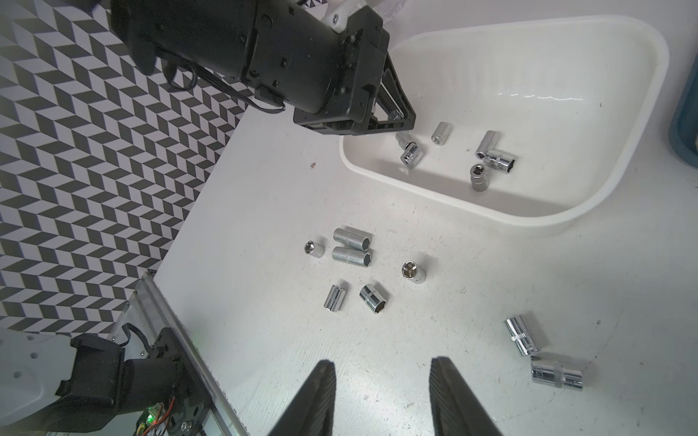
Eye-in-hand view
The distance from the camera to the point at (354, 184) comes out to 316 mm.
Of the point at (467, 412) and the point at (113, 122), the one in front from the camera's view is the point at (467, 412).
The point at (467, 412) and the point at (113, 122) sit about 657 mm from each other.
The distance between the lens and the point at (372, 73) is 173 mm.
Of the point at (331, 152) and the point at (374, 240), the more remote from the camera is the point at (331, 152).
